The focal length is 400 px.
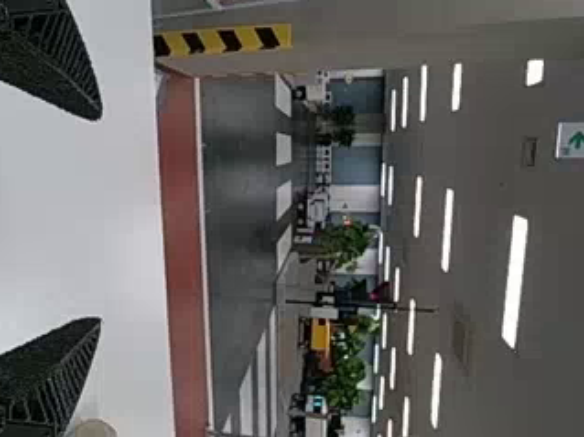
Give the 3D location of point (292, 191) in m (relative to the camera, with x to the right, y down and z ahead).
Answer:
(-0.021, -0.595, 8.624)

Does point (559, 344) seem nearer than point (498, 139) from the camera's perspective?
Yes

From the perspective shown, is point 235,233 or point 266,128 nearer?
point 235,233

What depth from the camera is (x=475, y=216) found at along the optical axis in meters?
5.14

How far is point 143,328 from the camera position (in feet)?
1.56

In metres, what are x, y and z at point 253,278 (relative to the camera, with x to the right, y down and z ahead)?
(-0.505, 0.777, 5.088)

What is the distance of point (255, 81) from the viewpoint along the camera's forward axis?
497.2 cm

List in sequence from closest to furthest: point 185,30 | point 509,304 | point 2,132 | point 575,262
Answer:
point 2,132 → point 185,30 → point 575,262 → point 509,304

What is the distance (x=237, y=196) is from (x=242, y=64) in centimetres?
204.6

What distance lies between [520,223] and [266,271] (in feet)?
10.92

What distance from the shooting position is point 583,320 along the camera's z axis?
2878 mm

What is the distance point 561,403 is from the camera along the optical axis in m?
3.13

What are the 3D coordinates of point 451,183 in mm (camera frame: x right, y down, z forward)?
(2428, -536, 6307)

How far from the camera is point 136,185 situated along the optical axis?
447mm

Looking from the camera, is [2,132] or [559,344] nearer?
[2,132]

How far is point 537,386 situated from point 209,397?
9.128 ft

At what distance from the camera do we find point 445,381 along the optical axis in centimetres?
618.6

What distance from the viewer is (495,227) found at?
4512 mm

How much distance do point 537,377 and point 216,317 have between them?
2.79 meters

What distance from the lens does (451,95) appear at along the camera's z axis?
20.831 ft

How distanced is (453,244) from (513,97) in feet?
8.35

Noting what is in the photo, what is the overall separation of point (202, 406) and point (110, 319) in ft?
11.01

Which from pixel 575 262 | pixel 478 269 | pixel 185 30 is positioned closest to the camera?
pixel 185 30
